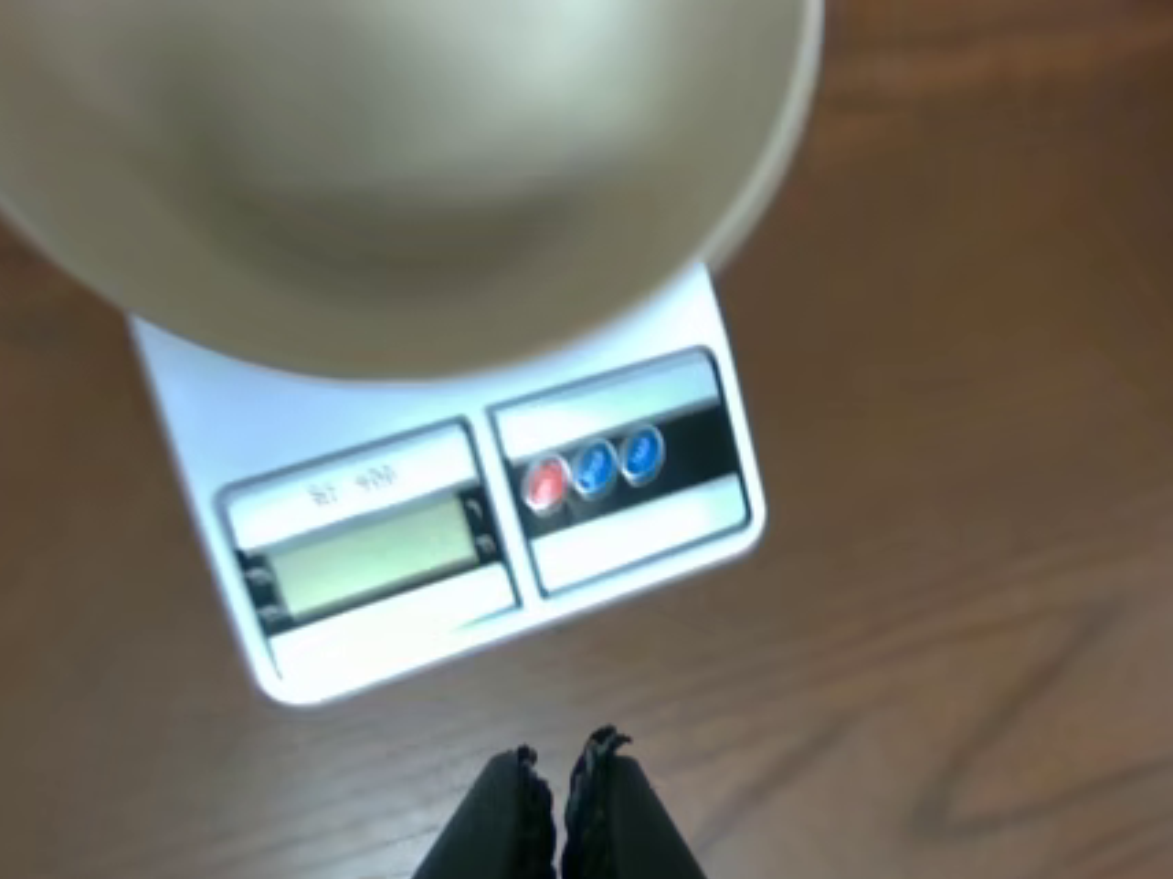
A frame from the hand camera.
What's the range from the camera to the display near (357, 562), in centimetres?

It's about 23.5 centimetres away.

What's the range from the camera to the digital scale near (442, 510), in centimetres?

It's about 24.0 centimetres away.

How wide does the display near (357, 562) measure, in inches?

It measures about 0.8 inches.

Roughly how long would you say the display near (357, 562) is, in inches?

2.0 inches, roughly.

